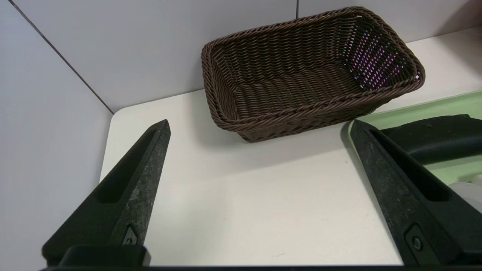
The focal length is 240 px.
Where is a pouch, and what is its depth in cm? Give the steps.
Pixel: (432, 137)
Opposite edges: (430, 118), (438, 162)
Size in the image = √((438 - 430)² + (162 - 118)²) = 45 px
Actual size ≈ 6.6 cm
Depth = focal length · actual size / size in the image = 240 · 6.6 / 45 = 35.2 cm
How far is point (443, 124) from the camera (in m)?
0.34
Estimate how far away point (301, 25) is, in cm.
41.7
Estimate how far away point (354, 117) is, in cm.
40.5
